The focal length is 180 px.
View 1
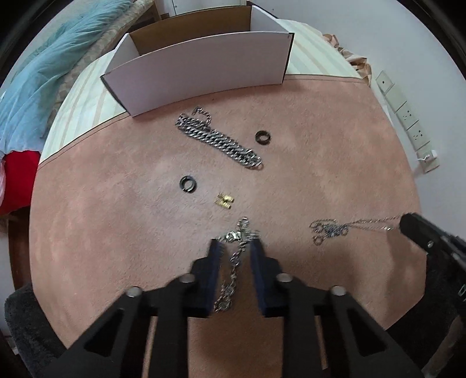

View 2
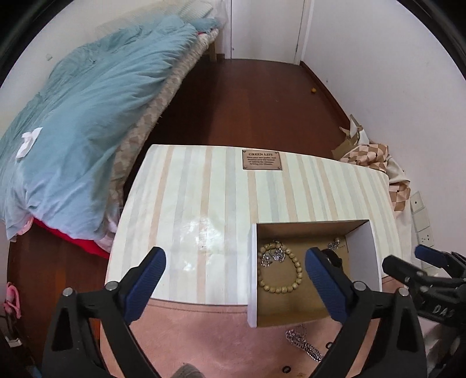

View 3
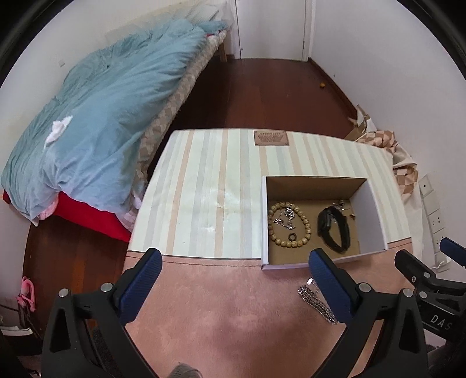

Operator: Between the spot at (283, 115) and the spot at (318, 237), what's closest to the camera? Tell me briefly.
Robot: That's the spot at (318, 237).
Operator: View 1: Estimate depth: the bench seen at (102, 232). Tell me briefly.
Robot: The camera is 5.3 inches from the bench seen at (102, 232).
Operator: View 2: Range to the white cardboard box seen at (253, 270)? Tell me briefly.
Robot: Around 6.9 inches.
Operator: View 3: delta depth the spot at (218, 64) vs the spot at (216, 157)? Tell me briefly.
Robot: Just about 52.0 inches.
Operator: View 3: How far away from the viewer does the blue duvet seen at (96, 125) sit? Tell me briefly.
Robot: 10.4 inches from the camera.
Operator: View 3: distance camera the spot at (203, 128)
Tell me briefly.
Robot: It's 42.4 inches away.
